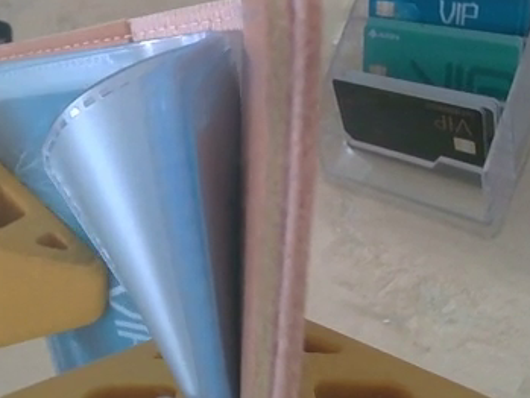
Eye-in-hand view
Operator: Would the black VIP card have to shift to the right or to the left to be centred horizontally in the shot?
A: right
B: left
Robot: B
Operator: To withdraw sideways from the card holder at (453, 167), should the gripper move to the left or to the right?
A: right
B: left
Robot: B
